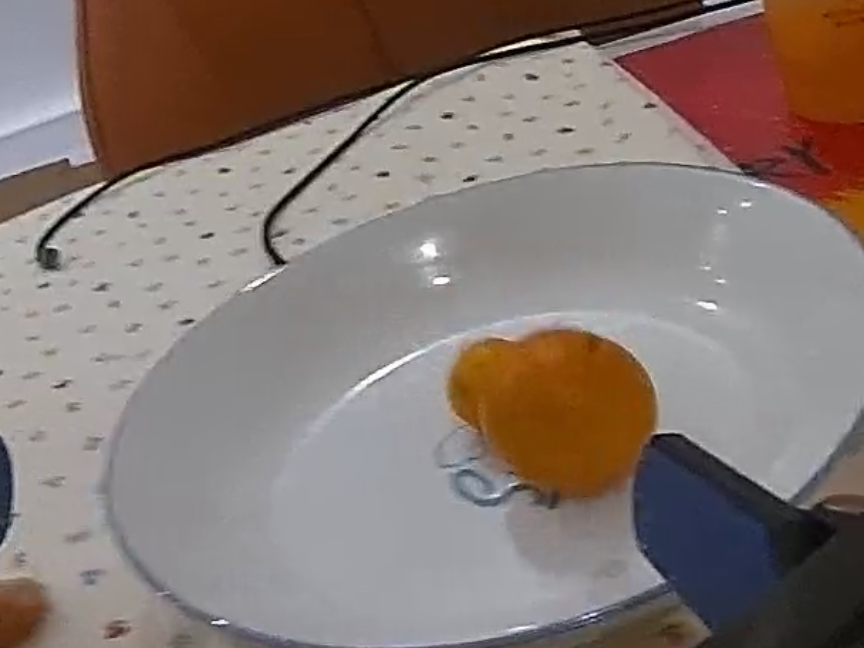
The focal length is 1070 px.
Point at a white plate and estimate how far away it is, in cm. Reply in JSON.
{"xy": [299, 483], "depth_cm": 29.2}
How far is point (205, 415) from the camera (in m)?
0.304
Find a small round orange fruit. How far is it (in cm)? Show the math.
Location: (567, 407)
Edge pixels: (527, 481), (603, 337)
Size in pixels = sqrt((603 - 527)**2 + (481 - 337)**2) = 163 px
Real size ~ 4.0 cm
Depth = focal length * real size / size in pixels = 1070 * 4.0 / 163 = 26.3 cm
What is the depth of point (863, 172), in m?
0.362
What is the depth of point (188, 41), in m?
0.707
